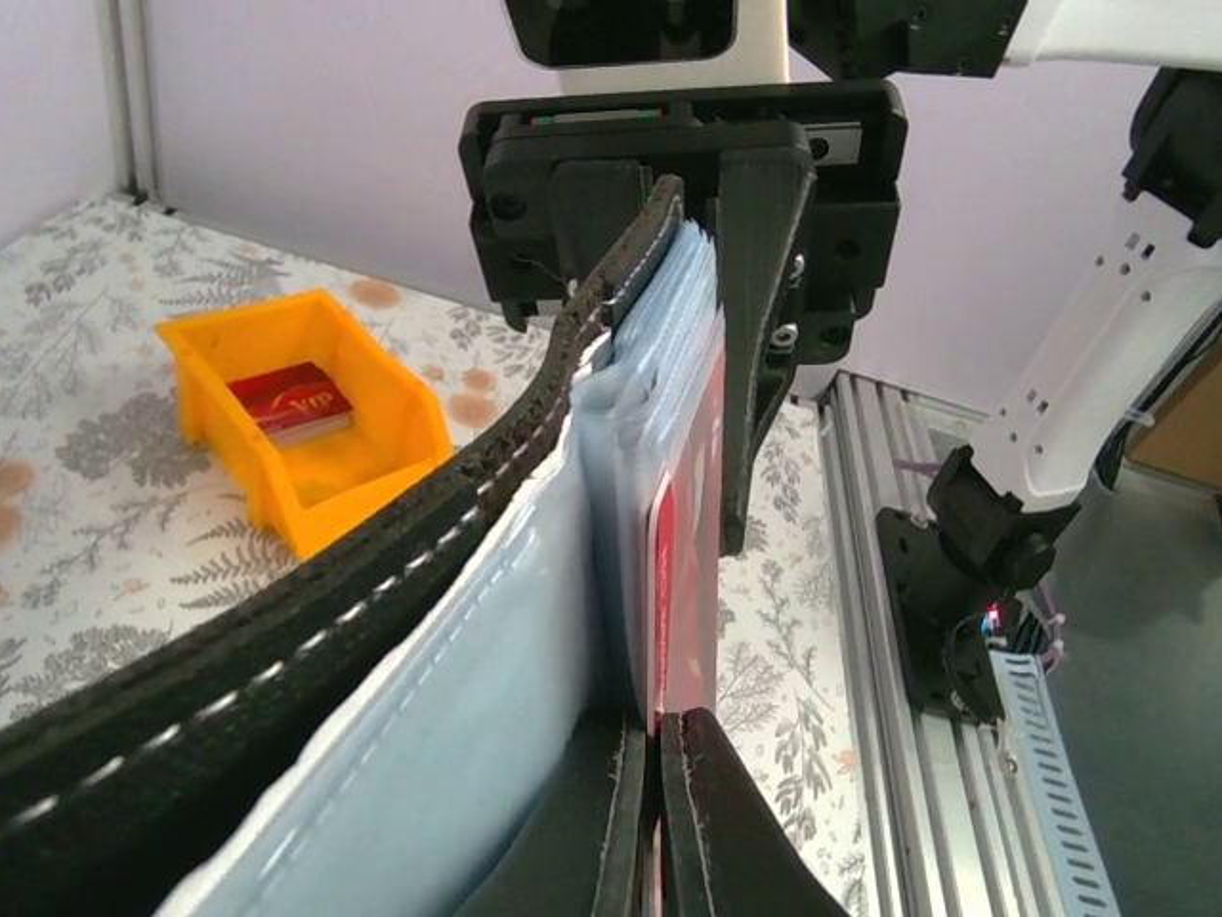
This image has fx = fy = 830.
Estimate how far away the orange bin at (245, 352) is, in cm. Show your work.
Real size: about 12.7 cm
Edges: (220, 457), (371, 337)
Apparent size = sqrt((371 - 220)^2 + (457 - 337)^2) = 193 px
Depth = focal length * real size / apparent size = 830 * 12.7 / 193 = 54.6 cm
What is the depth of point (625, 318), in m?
0.099
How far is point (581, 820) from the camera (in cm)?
6.6
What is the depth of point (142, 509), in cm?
51.0
